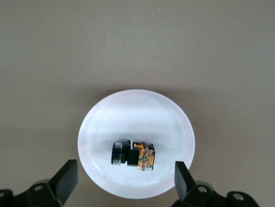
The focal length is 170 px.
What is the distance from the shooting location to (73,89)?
10.42 inches

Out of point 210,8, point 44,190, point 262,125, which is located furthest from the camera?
point 262,125

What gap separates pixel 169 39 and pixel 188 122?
0.13 meters

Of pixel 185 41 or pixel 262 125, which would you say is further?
pixel 262 125

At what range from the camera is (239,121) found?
10.75 inches

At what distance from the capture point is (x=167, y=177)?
285 millimetres

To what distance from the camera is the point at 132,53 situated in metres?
0.25

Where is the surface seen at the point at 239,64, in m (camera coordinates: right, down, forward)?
(0.156, -0.061, 0.256)

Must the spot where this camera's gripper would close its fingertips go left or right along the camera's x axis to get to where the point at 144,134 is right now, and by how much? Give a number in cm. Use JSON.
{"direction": "right", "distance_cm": 2.1}

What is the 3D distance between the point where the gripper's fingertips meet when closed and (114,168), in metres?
0.14

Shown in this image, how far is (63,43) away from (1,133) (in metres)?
0.18

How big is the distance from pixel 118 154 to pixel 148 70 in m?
0.14

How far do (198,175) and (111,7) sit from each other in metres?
0.31

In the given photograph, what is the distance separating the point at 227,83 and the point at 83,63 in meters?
0.23

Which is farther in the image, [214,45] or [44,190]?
[214,45]

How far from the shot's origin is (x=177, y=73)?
0.26m

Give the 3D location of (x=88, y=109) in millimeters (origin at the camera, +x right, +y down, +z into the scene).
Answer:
(-82, 10, 271)

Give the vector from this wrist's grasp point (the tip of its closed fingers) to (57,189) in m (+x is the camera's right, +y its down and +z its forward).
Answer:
(-0.045, -0.001, -0.050)

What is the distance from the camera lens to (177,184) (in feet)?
0.45

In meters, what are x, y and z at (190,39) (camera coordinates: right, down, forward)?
(0.078, -0.098, 0.249)

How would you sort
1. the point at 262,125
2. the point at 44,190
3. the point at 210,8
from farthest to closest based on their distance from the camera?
the point at 262,125
the point at 210,8
the point at 44,190

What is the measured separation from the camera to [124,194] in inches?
11.10

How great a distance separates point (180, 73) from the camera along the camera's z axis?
0.26 m

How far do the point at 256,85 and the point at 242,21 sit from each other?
99 millimetres

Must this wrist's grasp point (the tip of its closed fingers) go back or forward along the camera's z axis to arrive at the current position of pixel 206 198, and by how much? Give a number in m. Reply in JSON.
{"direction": "back", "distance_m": 0.067}

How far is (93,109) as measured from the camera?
25.3cm
